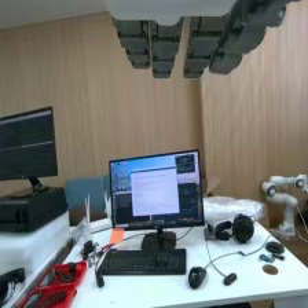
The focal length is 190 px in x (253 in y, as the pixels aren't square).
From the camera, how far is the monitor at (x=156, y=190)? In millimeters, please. 1101 millimeters
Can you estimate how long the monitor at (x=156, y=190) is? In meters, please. 0.537 meters
